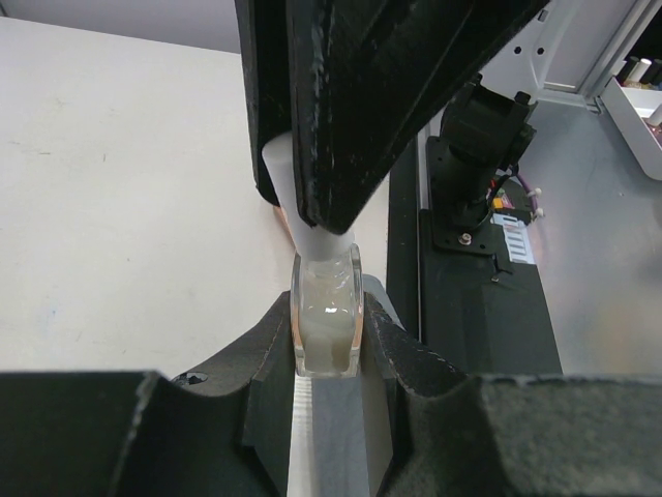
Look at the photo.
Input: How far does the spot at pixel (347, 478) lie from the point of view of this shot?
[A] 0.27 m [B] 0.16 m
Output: A
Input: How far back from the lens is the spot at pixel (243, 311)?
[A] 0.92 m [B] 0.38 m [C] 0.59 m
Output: B
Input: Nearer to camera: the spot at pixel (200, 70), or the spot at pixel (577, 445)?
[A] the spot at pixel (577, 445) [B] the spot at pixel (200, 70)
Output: A
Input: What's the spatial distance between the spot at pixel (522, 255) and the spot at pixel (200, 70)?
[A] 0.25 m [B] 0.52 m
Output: B
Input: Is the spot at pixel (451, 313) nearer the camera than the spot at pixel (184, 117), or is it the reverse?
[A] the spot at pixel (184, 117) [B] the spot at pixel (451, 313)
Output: B
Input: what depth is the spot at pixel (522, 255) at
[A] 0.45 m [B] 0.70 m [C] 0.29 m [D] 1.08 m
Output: A
